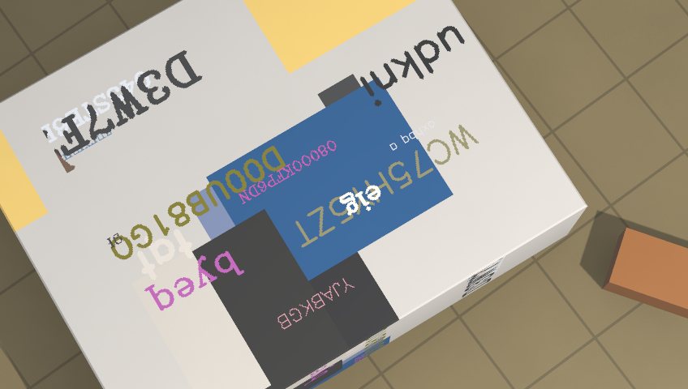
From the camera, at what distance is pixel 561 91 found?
26.55 inches

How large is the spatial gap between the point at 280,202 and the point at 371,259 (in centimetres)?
4.4

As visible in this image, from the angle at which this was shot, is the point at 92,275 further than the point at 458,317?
No

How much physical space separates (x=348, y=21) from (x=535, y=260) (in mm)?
136

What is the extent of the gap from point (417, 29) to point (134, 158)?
0.129 meters

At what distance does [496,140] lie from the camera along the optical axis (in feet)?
1.992

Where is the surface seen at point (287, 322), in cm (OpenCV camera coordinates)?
(-2.2, 5.1, 59.0)

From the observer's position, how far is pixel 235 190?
0.603 m

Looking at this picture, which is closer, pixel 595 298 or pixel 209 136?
pixel 209 136

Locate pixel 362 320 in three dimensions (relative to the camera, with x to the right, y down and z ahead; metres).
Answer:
(0.007, 0.050, 0.590)

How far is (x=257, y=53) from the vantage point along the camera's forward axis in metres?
0.616

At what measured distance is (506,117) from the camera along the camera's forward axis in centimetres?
60.9

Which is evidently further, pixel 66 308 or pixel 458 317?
pixel 458 317

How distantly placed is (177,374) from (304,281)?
6.2 centimetres

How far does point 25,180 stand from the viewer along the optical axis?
0.604m

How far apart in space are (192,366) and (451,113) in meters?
0.147

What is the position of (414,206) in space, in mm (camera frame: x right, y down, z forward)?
(28, 5, 601)

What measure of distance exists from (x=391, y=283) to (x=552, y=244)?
9.9cm

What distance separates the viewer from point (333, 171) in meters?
0.604

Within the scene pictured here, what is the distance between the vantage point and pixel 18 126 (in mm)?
609

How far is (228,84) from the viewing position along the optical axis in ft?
2.011
